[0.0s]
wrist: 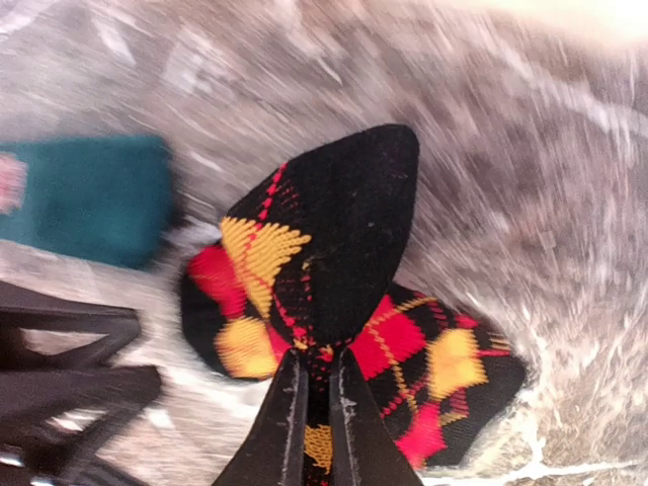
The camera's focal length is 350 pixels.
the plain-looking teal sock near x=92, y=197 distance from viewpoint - 198mm
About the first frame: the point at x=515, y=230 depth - 155mm
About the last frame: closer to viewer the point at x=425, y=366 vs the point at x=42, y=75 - The point at x=425, y=366
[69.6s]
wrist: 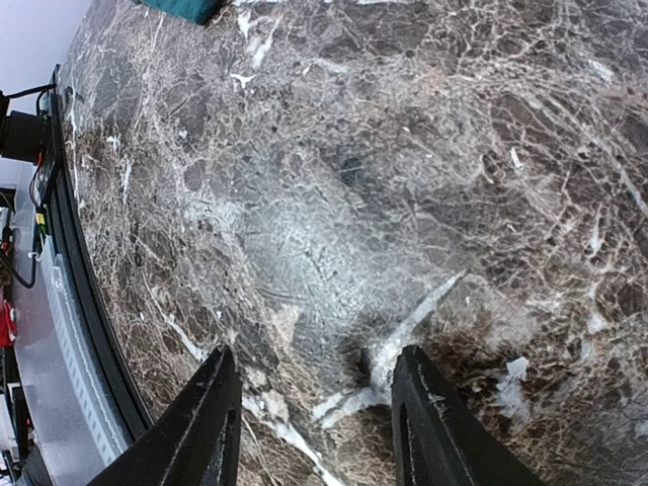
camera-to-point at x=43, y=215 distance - 339mm
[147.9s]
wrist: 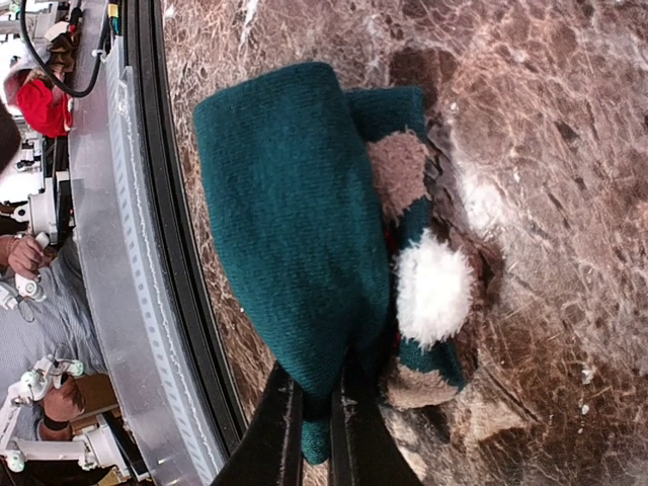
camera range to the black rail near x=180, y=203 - 171mm
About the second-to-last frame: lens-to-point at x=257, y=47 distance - 141mm
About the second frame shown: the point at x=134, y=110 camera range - 207mm
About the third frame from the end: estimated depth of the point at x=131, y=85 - 192mm
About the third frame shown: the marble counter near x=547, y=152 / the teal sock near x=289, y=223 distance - 53mm
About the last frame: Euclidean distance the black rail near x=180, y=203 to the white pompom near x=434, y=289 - 145mm
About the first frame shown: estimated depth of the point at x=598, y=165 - 141mm
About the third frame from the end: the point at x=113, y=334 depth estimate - 122mm
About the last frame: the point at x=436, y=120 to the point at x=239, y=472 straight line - 77mm
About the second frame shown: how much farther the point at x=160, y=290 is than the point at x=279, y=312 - 45mm
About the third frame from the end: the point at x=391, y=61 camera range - 159mm
